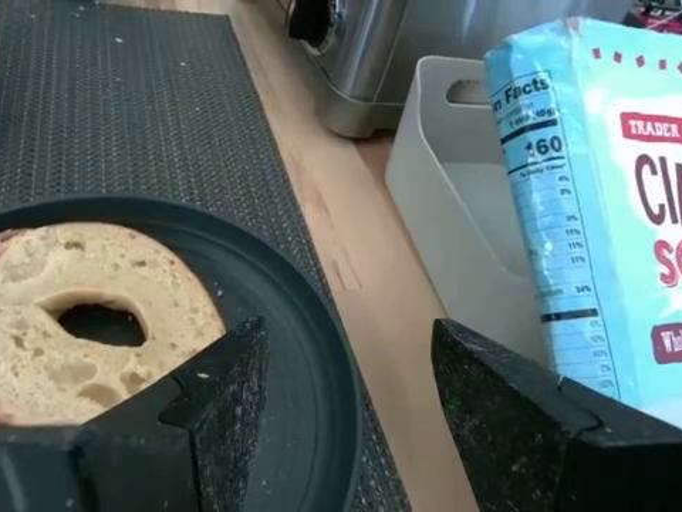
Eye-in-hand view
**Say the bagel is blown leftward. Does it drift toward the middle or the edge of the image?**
the edge

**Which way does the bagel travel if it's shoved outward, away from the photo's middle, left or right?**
left

